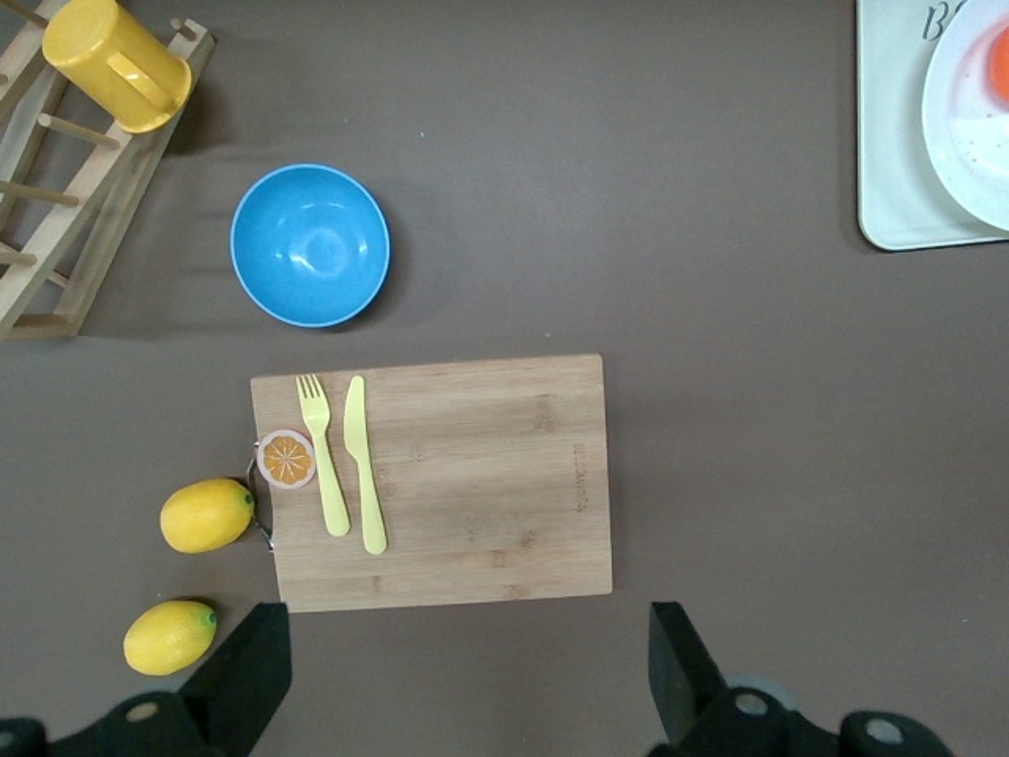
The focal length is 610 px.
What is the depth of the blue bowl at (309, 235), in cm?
50.1
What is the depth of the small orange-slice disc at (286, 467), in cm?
57.9
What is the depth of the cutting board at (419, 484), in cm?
58.5
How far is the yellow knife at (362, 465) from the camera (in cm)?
59.2
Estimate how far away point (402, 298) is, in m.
0.573
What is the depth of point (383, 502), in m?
0.588
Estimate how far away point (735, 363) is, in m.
0.580
